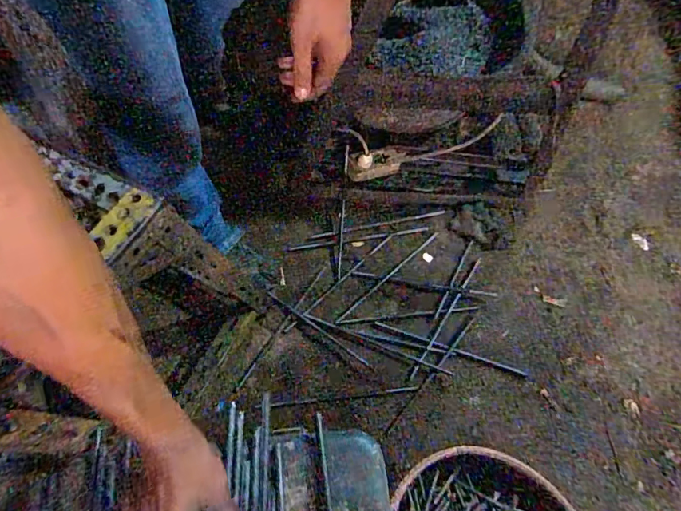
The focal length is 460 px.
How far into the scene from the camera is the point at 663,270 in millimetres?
1052

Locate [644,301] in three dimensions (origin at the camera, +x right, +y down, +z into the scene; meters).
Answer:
(0.644, 0.097, 1.014)

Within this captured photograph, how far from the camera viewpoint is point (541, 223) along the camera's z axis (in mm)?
1056

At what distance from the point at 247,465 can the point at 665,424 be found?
0.829m

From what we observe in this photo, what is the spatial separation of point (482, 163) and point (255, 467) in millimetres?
837

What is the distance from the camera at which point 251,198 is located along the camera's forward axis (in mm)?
931

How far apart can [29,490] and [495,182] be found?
3.230 feet

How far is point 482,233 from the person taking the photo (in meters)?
1.021

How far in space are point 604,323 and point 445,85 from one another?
622 millimetres

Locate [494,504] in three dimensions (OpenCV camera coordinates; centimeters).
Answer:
(21.9, 35.5, 66.9)

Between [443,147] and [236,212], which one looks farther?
[443,147]

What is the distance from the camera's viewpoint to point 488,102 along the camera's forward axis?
41.88 inches

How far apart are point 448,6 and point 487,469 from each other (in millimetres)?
959

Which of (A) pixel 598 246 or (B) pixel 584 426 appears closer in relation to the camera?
(B) pixel 584 426

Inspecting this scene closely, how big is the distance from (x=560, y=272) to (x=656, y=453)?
14.66 inches

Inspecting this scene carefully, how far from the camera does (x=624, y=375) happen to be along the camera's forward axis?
93.2 cm

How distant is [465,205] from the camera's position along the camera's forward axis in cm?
102.5

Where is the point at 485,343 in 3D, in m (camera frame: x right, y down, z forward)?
(0.285, 0.175, 0.929)

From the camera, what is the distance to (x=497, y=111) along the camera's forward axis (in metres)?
1.059

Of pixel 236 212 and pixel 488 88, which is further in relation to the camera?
pixel 488 88

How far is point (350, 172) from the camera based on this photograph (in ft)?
3.304
